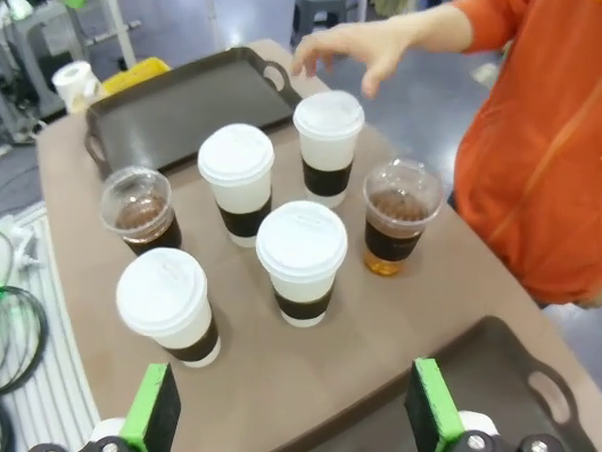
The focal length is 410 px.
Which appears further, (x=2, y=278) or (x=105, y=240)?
(x=2, y=278)

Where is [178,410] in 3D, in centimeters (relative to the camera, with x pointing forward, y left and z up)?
(12.5, 4.2, -6.2)

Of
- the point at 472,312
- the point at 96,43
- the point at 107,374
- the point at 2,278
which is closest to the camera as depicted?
the point at 107,374

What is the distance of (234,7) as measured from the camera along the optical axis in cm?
294.7

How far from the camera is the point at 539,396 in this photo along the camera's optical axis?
1.445 feet

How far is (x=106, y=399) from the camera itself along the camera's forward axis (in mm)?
459

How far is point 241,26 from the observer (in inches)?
107.12

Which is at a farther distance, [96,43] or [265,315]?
[96,43]

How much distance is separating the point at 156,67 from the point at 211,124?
1.70 metres

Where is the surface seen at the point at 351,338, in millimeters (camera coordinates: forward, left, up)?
(506, -64, -142)

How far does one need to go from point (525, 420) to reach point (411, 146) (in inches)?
66.05

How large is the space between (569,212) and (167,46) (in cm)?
283.6

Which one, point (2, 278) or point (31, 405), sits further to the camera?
point (2, 278)

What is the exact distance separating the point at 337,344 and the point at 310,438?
0.13 m

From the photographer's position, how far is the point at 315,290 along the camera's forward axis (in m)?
0.42

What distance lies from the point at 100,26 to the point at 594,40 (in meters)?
3.53

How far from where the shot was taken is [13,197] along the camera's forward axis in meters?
1.86

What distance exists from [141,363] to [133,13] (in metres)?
3.57

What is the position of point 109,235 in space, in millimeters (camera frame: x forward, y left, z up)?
(610, 304, -11)

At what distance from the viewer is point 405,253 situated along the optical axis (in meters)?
0.51

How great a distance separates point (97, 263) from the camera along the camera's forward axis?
0.58 m

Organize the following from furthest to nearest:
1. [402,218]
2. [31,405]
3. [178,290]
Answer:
[31,405] → [402,218] → [178,290]

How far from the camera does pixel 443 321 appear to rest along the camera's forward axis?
0.52 metres
